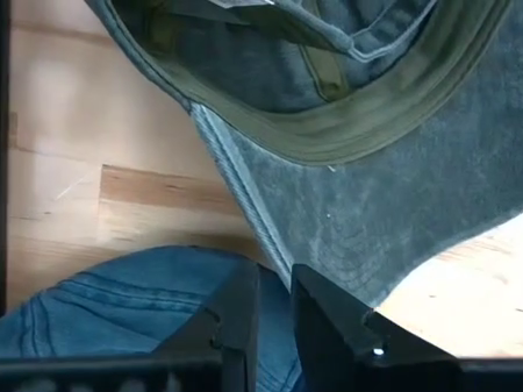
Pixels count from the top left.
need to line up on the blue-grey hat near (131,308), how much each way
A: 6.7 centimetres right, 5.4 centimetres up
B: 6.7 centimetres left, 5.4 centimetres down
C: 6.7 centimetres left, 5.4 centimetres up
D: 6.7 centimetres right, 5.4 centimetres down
B
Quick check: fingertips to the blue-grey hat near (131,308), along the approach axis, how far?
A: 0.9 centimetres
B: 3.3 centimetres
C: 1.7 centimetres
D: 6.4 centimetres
D
